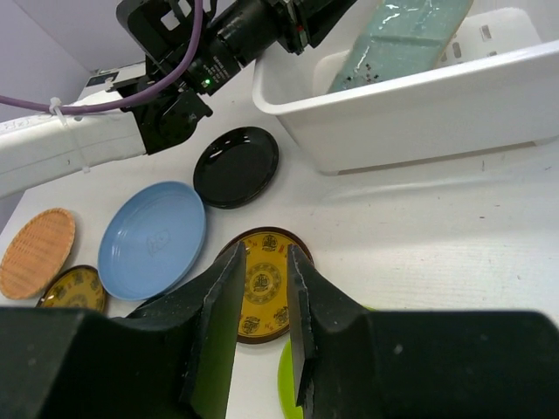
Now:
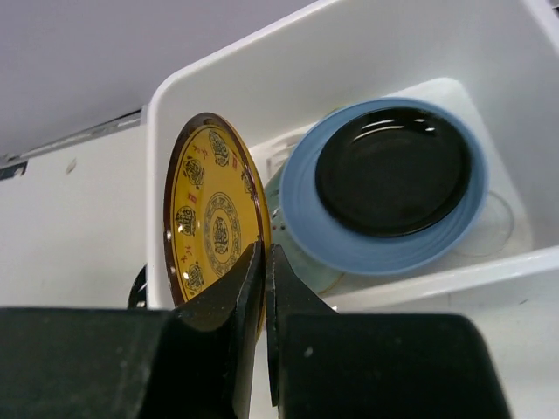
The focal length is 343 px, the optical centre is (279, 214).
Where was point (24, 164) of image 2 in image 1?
[114, 74]
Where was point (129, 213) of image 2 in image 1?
hidden
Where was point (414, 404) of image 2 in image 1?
on the gripper
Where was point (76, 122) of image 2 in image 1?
hidden
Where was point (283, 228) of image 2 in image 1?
hidden
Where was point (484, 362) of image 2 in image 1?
on the gripper
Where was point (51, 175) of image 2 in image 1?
hidden
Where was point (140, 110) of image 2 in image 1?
hidden
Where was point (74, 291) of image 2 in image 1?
[146, 162]
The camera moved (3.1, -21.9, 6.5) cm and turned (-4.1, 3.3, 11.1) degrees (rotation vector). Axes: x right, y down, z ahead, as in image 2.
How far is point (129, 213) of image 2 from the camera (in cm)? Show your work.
Match in image 1: hidden, so can't triangulate
Depth by eye ≈ 57.2 cm
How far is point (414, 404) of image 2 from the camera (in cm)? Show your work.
Match in image 1: it moves with the camera, so can't triangulate
Depth by eye ≈ 2.9 cm
